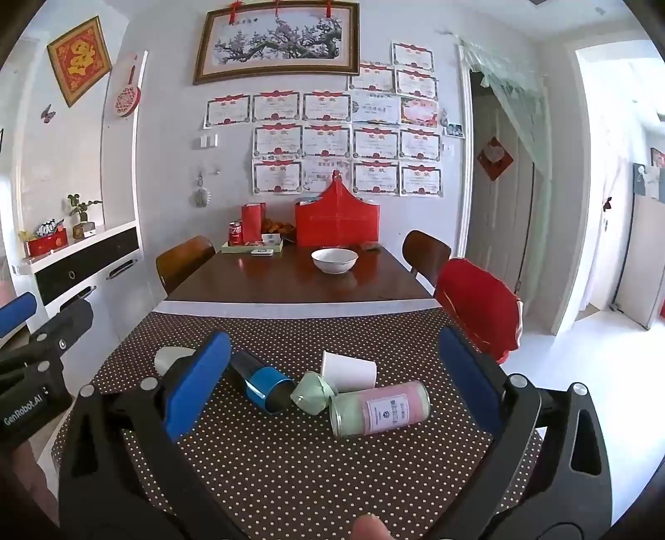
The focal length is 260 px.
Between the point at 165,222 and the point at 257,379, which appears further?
the point at 165,222

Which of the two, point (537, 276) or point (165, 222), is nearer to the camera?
point (165, 222)

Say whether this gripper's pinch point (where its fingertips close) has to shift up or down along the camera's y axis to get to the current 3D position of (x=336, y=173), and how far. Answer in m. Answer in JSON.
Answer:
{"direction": "up", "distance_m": 0.466}

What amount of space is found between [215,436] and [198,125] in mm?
1555

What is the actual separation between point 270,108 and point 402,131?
0.776 meters

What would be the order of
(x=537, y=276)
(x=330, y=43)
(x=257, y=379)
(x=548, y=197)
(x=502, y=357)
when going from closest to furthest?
(x=257, y=379), (x=502, y=357), (x=330, y=43), (x=548, y=197), (x=537, y=276)

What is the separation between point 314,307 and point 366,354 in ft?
0.779

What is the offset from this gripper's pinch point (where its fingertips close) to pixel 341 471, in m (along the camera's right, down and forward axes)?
(0.010, 0.249, 0.123)

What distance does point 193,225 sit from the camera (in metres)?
1.413

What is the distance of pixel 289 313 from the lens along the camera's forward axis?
0.658m

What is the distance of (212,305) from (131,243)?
3.817 feet

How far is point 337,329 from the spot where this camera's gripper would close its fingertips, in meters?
0.486

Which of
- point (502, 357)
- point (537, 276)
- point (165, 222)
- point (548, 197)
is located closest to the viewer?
point (502, 357)

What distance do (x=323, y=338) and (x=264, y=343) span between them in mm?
133

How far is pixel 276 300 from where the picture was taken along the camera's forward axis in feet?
2.406

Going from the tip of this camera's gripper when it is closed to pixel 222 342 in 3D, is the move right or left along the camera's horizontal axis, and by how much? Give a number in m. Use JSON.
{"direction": "left", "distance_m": 0.051}

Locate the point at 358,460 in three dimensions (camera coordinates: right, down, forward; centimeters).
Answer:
(3.5, 28.0, 26.9)

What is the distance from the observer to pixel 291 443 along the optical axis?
296 millimetres

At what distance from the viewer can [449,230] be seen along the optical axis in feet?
5.099

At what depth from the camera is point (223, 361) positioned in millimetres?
102

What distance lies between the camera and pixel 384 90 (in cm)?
126.1

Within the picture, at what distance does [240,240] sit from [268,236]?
0.150m

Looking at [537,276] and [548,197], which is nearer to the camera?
[548,197]

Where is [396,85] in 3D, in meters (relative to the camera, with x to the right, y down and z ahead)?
(0.378, -1.026, 1.254)

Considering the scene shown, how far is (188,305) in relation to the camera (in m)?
0.669

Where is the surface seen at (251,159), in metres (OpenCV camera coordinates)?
(-0.466, -0.554, 1.336)

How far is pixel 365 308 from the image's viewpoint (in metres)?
0.693
